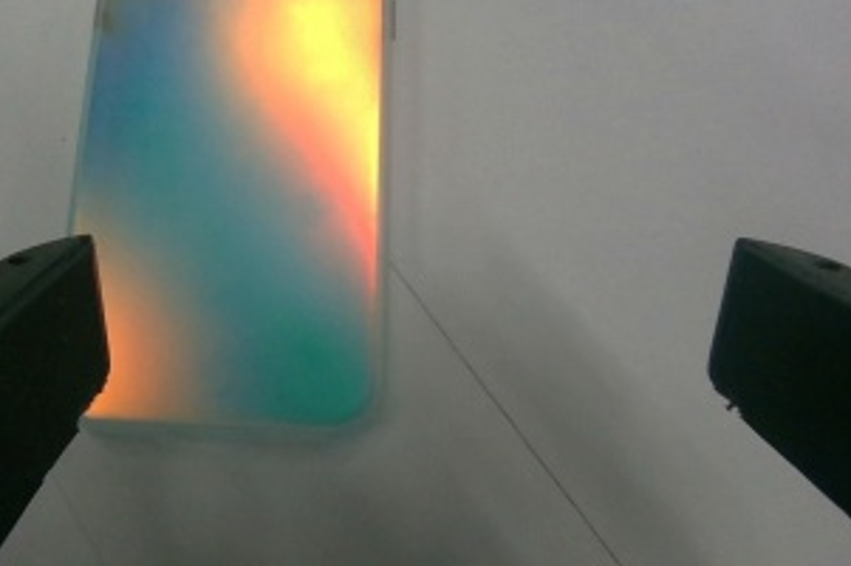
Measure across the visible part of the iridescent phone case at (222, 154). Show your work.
Physical size ≈ 7.6 cm
Endpoints: (81, 150), (381, 159)
Apparent size = √((381 − 81)² + (159 − 150)²) = 300 px
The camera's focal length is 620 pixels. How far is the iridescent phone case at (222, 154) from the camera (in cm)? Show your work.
Distance from the camera = focal length × physical size ÷ apparent size = 620 × 7.6 ÷ 300 = 15.7 cm
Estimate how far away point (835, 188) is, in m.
0.14
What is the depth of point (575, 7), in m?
0.15
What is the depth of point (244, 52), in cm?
15.7
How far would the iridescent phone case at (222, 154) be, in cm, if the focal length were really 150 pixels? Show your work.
Distance from the camera = focal length × physical size ÷ apparent size = 150 × 7.6 ÷ 300 = 3.8 cm
